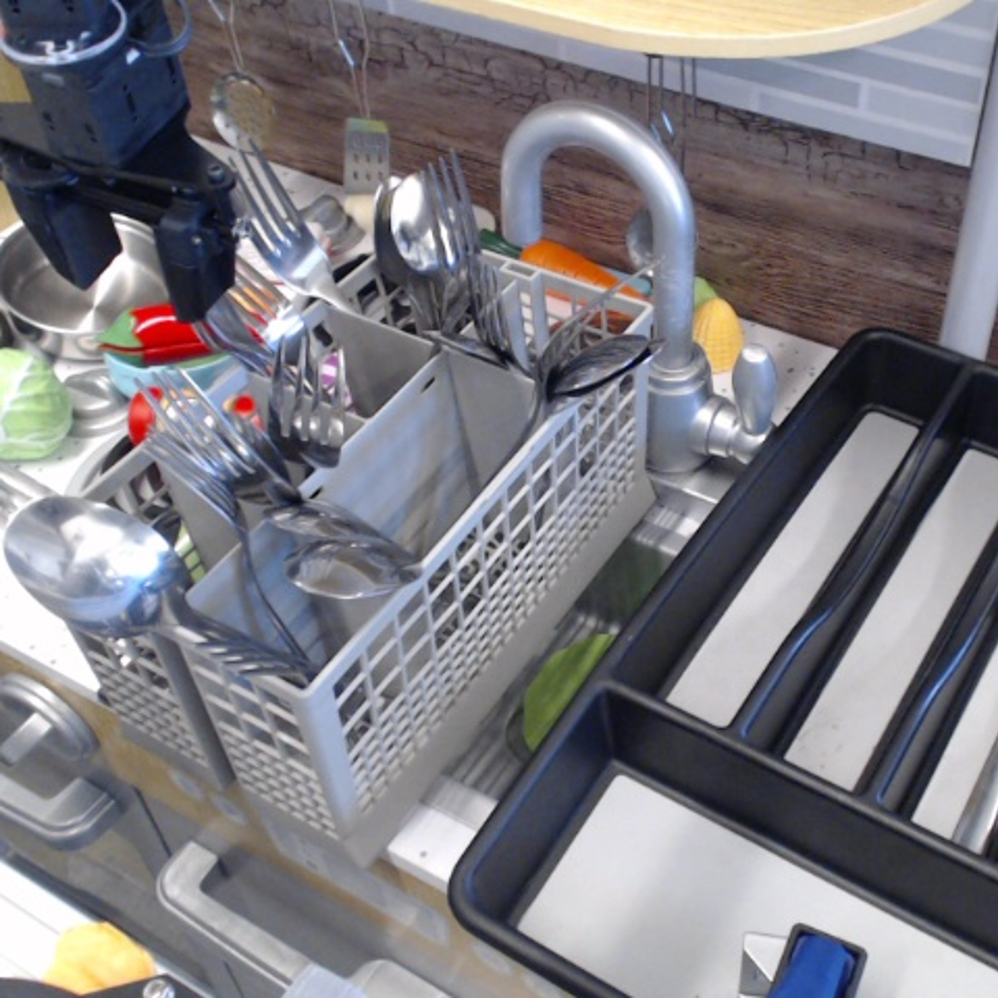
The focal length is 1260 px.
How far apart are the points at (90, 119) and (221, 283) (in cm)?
8.4
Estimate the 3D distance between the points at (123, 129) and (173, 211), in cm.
3.0
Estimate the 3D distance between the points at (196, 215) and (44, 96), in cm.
5.8
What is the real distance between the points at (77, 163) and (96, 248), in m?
0.064
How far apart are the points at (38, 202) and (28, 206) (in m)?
0.007
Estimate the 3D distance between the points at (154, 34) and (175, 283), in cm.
8.6
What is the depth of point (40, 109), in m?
0.423
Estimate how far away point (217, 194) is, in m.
0.432
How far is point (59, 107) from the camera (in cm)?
41.9
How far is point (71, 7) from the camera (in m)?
0.391
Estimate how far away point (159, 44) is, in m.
0.433
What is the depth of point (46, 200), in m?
0.458
